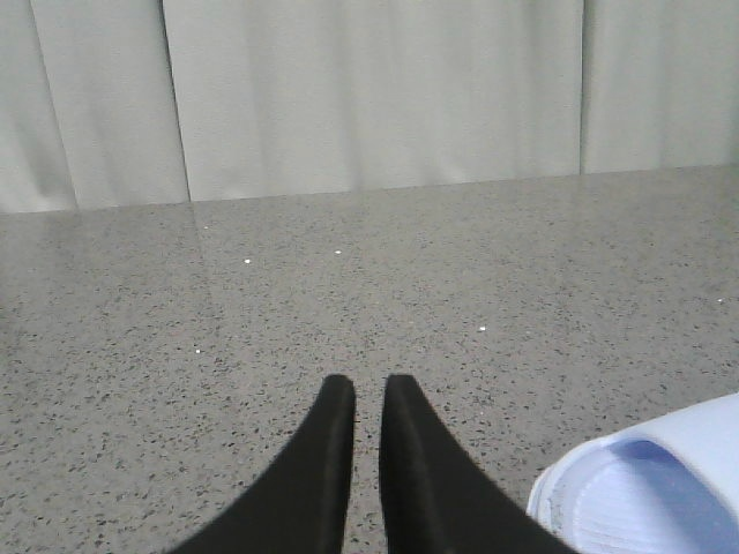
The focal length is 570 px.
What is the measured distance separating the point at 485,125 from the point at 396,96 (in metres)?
0.102

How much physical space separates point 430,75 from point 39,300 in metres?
0.406

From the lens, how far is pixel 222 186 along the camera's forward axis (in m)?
0.614

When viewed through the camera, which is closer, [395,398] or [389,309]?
[395,398]

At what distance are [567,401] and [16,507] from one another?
0.239 m

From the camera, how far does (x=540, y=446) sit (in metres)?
0.241

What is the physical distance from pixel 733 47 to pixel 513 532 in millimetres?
713

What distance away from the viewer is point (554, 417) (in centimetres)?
25.8

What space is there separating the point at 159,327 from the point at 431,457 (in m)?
0.316

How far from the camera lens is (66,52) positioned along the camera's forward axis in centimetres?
54.4

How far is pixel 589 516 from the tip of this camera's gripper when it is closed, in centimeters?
10.4

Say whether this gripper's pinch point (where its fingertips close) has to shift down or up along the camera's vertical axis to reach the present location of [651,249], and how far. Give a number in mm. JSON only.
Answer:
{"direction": "up", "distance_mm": 36}

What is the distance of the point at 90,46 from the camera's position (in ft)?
1.789

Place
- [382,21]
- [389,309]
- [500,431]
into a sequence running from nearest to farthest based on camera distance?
[500,431] → [389,309] → [382,21]

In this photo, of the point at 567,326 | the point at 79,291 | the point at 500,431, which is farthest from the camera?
the point at 79,291

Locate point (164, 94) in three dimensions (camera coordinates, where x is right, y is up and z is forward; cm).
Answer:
(-20.4, 15.9, 57.0)

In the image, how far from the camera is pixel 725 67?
24.53 inches

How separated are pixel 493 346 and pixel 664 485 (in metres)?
0.130

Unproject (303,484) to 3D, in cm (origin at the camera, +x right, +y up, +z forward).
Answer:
(-0.9, -3.0, 7.4)

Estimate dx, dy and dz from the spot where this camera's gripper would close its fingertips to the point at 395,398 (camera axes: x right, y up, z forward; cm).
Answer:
(0.5, 0.8, -1.6)

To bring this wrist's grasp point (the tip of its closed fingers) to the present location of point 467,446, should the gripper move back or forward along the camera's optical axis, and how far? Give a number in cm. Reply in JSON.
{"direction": "forward", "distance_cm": 12.8}

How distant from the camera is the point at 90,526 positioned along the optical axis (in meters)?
0.215

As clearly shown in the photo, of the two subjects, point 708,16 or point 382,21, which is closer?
point 382,21

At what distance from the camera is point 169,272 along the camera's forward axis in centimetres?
44.7

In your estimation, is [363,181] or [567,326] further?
[363,181]

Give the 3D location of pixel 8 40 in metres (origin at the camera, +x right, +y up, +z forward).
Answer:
(-0.335, 0.197, 0.531)

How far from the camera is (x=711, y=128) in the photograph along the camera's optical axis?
64.5 cm
